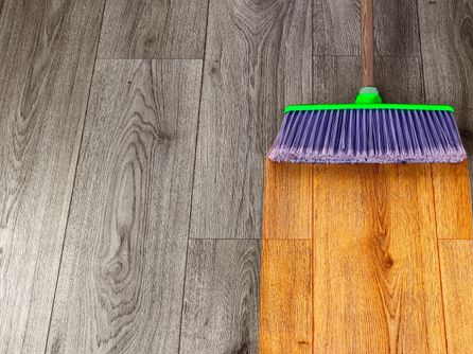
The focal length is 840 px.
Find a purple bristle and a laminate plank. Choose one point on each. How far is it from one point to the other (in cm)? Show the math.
Purple bristle: at (368, 137), depth ≈ 136.2 cm
Laminate plank: at (348, 78), depth ≈ 149.5 cm
Gap in the image plane ≈ 11.3 cm
Depth gap = 149.5 - 136.2 = 13.3 cm
Distance = √(gap in the image plane² + depth gap²) = √(11.3² + 13.3²) = 17.5 cm
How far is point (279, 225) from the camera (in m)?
1.388
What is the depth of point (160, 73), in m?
1.505
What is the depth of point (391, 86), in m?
1.485
